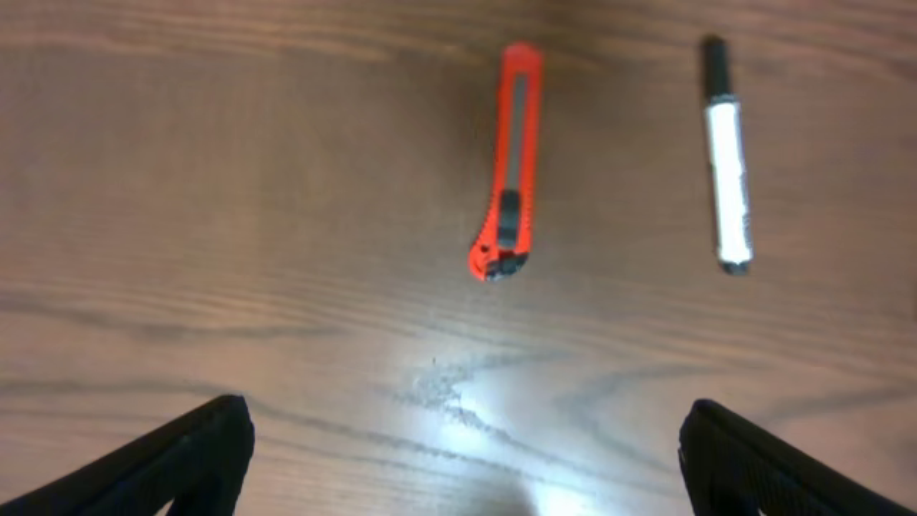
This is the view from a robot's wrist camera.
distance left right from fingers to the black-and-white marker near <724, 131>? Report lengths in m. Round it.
right 0.16
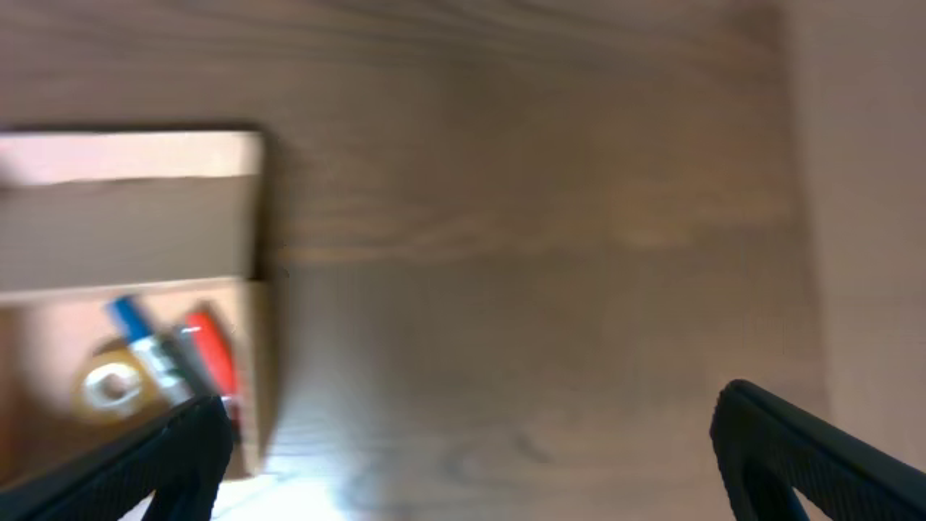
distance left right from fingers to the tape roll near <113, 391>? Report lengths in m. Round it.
left 0.28
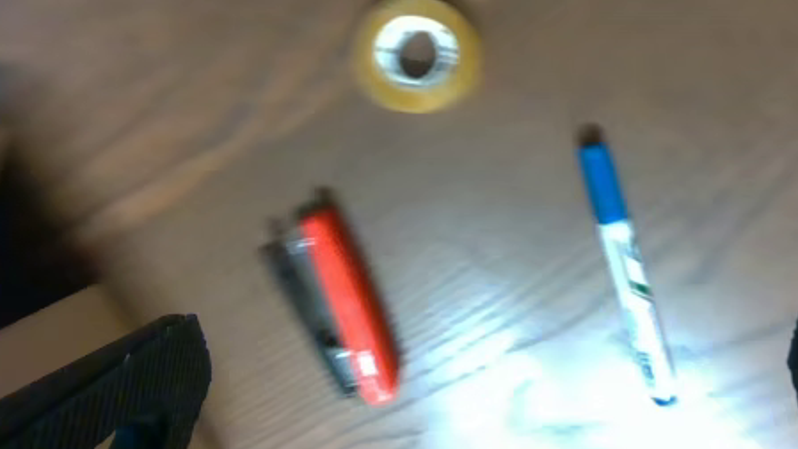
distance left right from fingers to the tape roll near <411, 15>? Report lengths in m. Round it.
left 0.03
